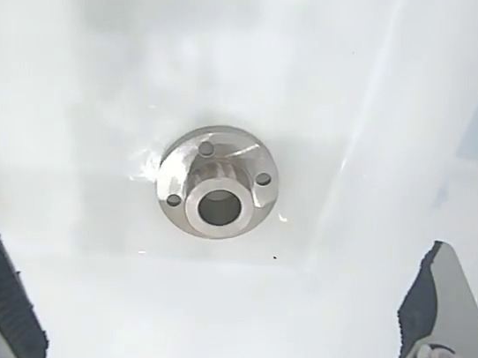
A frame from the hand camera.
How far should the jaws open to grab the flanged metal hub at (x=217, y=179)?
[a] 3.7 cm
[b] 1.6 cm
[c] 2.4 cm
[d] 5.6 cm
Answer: [d]
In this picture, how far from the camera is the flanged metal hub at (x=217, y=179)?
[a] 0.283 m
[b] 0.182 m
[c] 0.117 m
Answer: [b]
